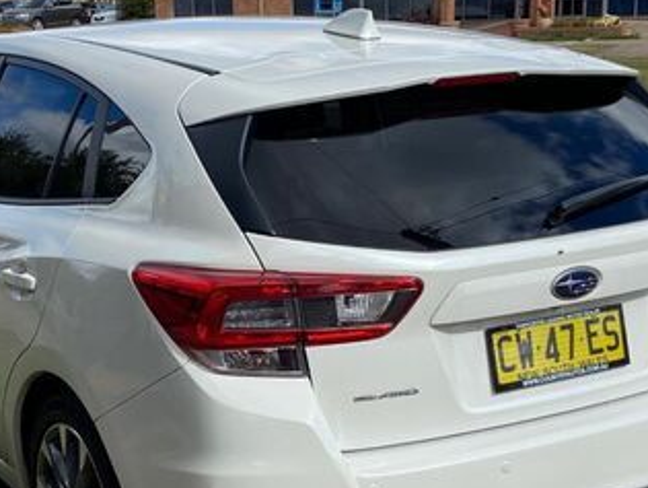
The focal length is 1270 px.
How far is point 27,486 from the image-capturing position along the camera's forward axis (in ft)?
11.8

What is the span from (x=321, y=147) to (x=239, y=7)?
52879mm

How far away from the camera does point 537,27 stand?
42121mm

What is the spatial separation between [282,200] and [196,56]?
0.75m

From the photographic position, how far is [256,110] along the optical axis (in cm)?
301

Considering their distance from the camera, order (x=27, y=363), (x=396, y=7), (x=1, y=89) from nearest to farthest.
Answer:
(x=27, y=363) → (x=1, y=89) → (x=396, y=7)

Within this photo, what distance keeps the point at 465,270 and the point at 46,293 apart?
1.12 m

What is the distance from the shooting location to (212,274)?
2.80 meters

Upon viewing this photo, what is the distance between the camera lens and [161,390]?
2842mm

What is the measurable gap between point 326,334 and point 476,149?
2.20 ft

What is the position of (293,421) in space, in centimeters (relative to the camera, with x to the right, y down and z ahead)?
(-7, 39, 277)

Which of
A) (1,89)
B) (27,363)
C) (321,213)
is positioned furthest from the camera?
(1,89)

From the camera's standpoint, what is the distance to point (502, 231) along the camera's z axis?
9.83ft

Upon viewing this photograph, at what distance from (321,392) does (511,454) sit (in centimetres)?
49

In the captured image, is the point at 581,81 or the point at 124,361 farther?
the point at 581,81

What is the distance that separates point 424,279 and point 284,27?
1463 millimetres

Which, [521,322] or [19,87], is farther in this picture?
[19,87]

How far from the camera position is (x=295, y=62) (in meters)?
3.28

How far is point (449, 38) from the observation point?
12.5ft

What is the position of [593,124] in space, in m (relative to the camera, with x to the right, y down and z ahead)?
(0.71, -0.31, 3.40)

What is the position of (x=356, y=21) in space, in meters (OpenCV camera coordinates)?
(0.09, -0.63, 3.63)

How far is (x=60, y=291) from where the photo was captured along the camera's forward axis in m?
3.22

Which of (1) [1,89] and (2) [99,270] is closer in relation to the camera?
(2) [99,270]
